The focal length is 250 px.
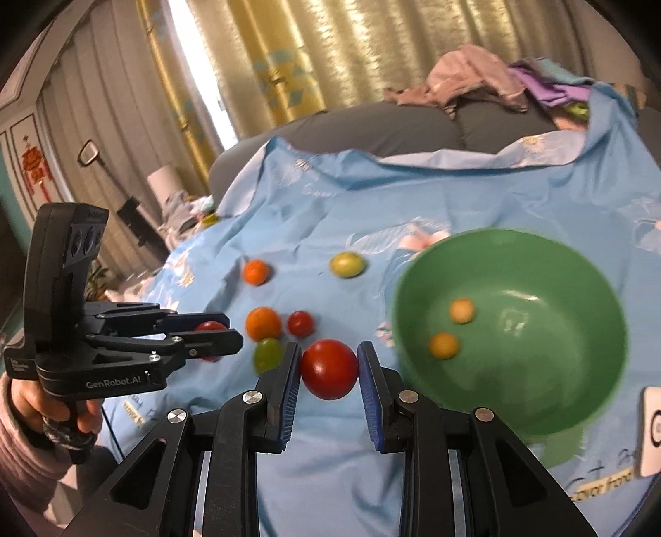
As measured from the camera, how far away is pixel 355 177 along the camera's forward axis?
569 millimetres

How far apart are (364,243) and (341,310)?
110 millimetres

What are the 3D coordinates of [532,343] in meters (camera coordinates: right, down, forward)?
(0.198, 0.058, 0.185)

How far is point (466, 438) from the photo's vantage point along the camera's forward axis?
0.200 feet

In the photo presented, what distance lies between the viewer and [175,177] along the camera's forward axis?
41.37 inches

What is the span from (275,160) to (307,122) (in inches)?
5.85

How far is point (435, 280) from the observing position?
0.235m

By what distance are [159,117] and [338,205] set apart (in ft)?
4.165

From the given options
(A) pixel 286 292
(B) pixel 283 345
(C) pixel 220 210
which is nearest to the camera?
(B) pixel 283 345

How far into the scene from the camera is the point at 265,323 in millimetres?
286

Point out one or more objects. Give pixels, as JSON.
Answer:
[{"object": "bowl", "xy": [558, 393]}]

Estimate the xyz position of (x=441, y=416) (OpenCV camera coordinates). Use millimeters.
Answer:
(35, 41, 66)

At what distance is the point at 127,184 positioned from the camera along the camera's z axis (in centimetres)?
120.9

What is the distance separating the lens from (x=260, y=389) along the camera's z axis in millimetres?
88

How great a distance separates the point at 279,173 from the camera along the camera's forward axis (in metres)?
0.625

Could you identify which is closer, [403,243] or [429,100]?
[403,243]

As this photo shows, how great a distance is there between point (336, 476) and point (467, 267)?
230 millimetres

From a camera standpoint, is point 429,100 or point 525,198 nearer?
point 525,198
